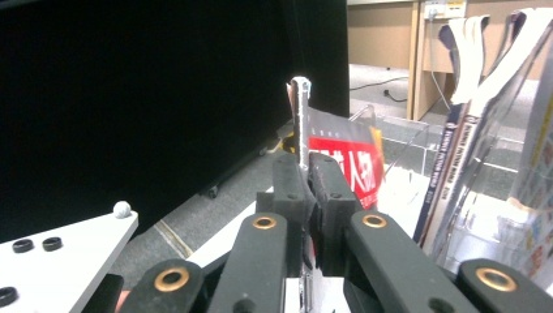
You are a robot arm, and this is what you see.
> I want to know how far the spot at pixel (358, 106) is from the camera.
About 6.6 feet.
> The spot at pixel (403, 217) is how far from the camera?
About 1.4 feet.
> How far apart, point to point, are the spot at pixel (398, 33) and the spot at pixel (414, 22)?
About 0.3 feet.
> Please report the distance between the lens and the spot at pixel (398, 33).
About 4.9 feet.
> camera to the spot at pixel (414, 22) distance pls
About 4.6 feet.
